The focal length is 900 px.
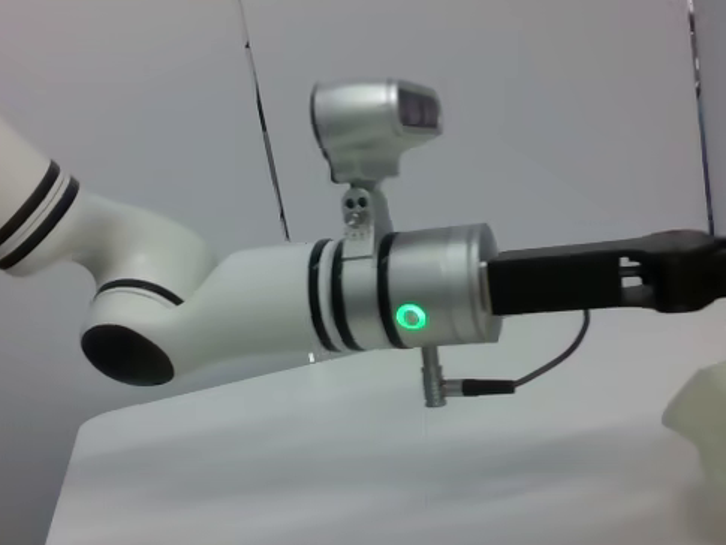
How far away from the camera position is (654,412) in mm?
601

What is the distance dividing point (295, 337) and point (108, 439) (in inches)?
12.93

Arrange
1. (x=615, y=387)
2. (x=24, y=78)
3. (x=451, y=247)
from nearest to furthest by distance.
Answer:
(x=451, y=247)
(x=615, y=387)
(x=24, y=78)

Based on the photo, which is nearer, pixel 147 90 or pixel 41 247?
pixel 41 247

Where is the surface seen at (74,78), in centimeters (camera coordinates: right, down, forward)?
(-24.1, -16.2, 76.0)

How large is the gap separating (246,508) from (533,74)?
0.48 meters

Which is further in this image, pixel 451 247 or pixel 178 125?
pixel 178 125

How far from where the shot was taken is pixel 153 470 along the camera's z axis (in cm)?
64.6

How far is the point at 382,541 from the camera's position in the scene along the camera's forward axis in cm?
49.6

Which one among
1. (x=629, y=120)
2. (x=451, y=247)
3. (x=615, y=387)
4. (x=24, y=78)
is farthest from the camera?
(x=629, y=120)

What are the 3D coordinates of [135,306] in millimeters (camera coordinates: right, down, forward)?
(-121, 18, 479)

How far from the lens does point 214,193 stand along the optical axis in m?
0.80

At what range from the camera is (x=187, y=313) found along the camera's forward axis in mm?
478

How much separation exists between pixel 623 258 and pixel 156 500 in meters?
0.35

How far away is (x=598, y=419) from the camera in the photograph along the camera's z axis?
1.986ft

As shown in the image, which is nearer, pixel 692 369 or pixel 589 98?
pixel 692 369

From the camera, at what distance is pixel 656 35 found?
0.84m

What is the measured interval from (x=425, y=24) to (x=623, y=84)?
0.19 metres

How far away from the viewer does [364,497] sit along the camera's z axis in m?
0.55

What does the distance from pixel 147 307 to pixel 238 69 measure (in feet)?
1.19

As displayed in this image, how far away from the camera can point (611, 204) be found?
0.87 metres

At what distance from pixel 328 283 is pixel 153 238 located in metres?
0.11

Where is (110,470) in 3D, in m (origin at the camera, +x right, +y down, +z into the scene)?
(-0.186, 0.146, 0.663)
